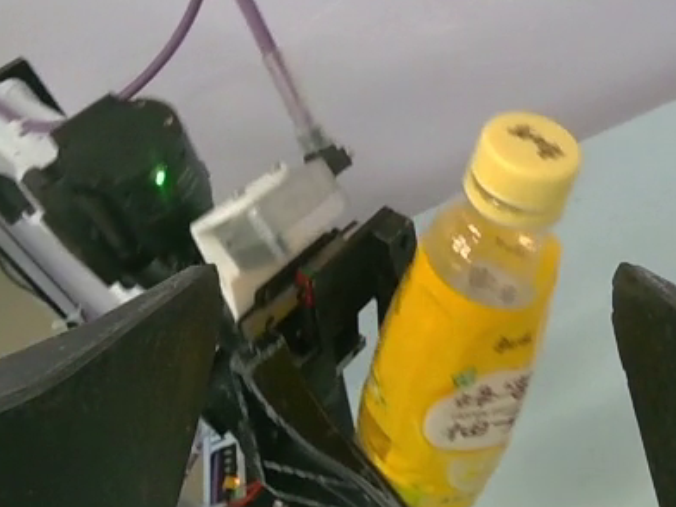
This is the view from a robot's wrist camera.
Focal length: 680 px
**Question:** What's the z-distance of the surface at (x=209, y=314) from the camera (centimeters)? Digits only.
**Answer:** 14.8

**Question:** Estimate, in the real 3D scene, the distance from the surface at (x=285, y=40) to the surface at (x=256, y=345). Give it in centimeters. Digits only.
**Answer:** 58.4

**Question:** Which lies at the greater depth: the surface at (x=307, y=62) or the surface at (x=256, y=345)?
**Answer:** surface at (x=307, y=62)

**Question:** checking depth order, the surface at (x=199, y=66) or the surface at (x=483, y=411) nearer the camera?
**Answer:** surface at (x=483, y=411)

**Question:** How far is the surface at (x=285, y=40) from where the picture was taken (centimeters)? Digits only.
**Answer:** 78.7

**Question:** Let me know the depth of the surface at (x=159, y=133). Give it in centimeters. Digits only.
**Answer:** 31.1

